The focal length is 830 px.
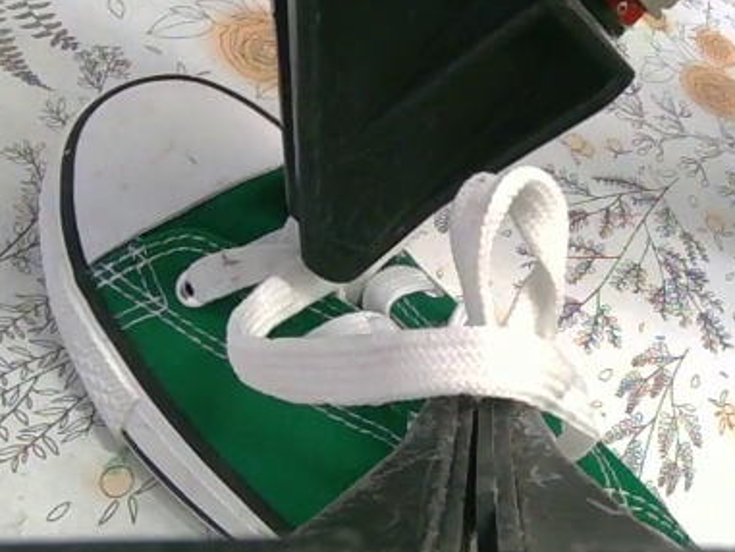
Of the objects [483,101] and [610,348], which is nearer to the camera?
[483,101]

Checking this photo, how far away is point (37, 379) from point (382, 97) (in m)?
0.129

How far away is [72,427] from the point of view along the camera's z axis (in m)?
0.226

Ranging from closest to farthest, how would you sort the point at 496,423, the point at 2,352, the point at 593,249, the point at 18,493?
the point at 496,423, the point at 18,493, the point at 2,352, the point at 593,249

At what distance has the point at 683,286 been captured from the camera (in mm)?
313

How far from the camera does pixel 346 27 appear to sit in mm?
151

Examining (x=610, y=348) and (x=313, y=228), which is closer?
(x=313, y=228)

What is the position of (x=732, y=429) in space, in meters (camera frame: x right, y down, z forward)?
(0.130, 0.055, 0.278)

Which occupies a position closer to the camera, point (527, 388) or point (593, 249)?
point (527, 388)

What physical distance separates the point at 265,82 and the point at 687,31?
243 mm

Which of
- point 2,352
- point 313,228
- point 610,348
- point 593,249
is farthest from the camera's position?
point 593,249

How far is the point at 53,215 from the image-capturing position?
225 mm

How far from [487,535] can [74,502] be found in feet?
0.530

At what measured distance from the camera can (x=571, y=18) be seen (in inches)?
5.71

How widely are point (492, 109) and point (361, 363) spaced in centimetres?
6.3

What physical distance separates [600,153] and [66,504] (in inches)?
9.63

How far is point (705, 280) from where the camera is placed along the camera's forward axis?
0.318 metres

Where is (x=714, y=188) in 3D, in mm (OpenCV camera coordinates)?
(156, -40, 356)

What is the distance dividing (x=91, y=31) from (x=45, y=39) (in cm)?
1.6

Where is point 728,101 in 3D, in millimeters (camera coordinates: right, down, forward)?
(183, -89, 399)

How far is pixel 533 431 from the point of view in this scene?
4.34 inches

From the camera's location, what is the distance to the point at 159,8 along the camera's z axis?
0.330 metres

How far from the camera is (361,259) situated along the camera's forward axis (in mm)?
181
